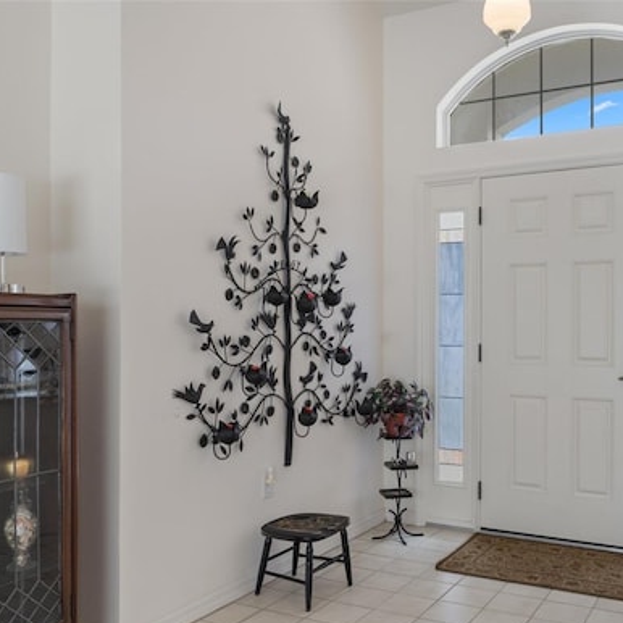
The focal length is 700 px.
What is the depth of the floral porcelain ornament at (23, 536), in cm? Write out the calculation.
Edge pixels: (21, 494), (20, 568)
Actual size ≈ 24.3 cm
Apparent size = sqrt((21 - 20)^2 + (568 - 494)^2) = 74 px
Distance from the camera = focal length * actual size / apparent size = 700 * 24.3 / 74 = 229.9 cm
